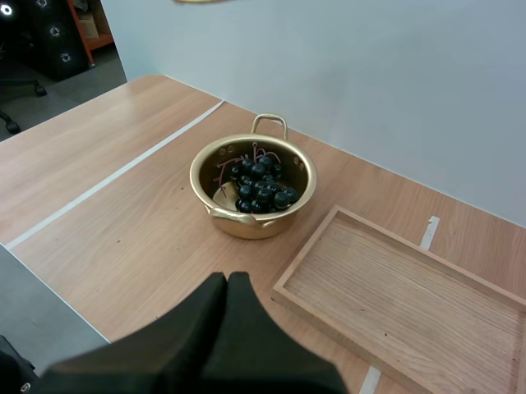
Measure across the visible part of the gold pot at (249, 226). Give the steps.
Actual size ≈ 15.9 cm
Edges: (228, 136), (285, 228)
Size in pixels = sqrt((285 - 228)^2 + (228 - 136)^2) = 108 px
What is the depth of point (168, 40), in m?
0.655
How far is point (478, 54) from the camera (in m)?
0.371
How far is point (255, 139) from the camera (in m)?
0.473
